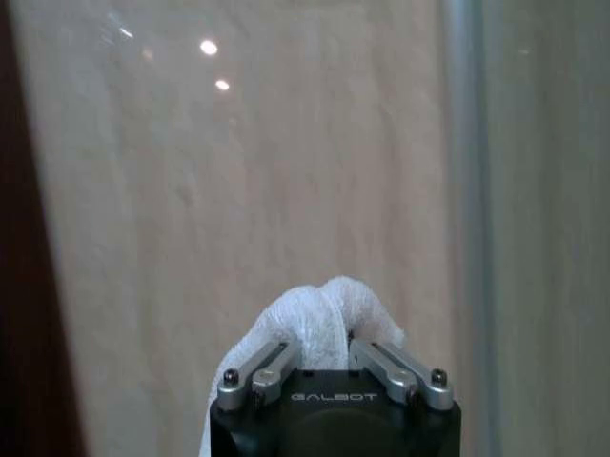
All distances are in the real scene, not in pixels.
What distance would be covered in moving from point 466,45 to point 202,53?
345 mm

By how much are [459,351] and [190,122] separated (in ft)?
1.433

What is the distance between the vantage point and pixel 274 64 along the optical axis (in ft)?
1.307

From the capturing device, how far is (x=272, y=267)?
41.6 centimetres

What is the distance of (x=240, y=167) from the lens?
40.4 centimetres

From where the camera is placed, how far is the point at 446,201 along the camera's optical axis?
42.8cm

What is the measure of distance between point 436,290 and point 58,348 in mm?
507

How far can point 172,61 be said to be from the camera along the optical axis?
15.22 inches

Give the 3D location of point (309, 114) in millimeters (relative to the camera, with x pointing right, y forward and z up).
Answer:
(-1, 407, 114)

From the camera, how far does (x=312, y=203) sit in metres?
0.415

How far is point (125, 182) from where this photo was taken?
0.392 m

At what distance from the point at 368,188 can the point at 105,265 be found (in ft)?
1.159

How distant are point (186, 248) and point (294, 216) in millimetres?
145

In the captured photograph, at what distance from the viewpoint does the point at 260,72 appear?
1.305 feet

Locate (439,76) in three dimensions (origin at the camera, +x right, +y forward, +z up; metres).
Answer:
(0.173, 0.415, 0.154)

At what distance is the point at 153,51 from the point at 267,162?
17.3cm

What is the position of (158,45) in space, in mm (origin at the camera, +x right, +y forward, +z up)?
(-189, 384, 173)

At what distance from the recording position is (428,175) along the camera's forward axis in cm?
42.4
